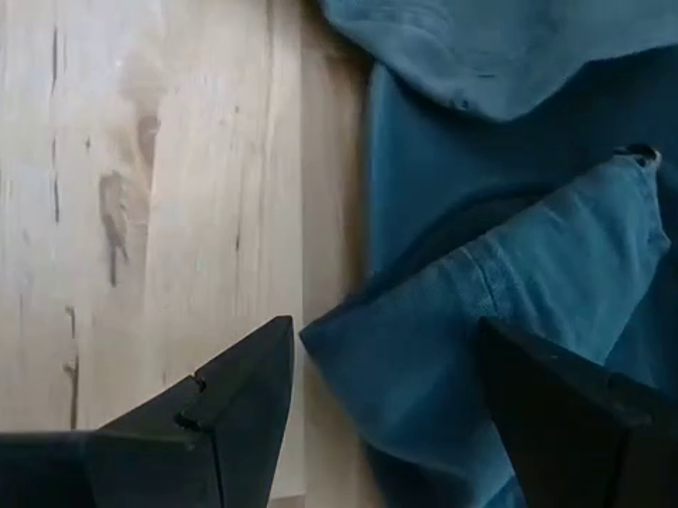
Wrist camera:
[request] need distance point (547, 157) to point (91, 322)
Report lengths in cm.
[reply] Approx. 16.3 cm.
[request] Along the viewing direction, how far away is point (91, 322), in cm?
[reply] Approx. 11.2 cm.
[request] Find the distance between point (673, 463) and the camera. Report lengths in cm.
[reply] Approx. 5.0 cm.
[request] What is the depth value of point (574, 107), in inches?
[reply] Approx. 6.9 in.
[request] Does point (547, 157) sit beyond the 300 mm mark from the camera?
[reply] Nope.
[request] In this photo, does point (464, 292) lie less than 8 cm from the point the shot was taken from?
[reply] Nope.
